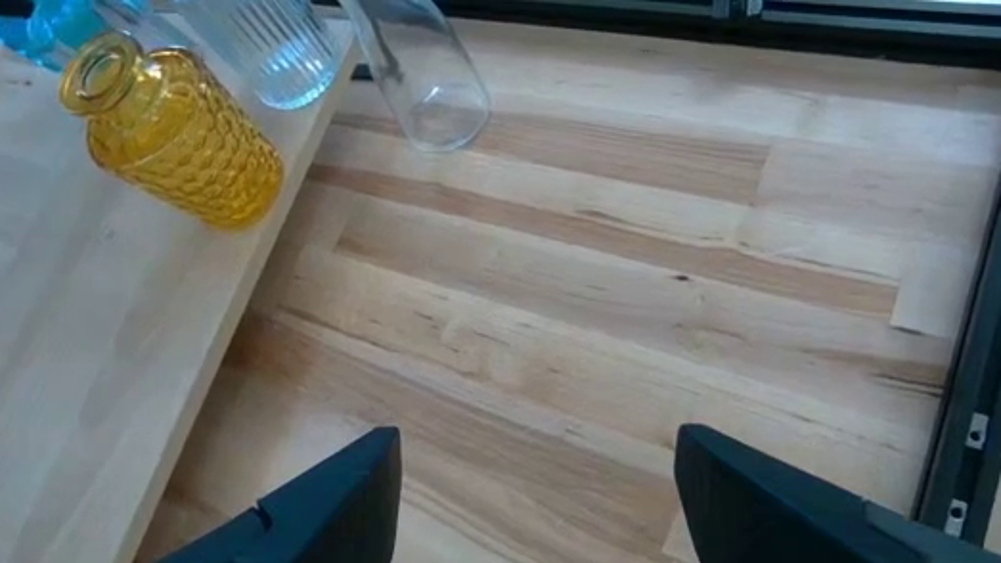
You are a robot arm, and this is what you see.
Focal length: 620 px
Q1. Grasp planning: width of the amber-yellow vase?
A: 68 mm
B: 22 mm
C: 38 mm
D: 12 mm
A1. A

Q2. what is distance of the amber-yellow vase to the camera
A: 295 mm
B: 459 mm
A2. A

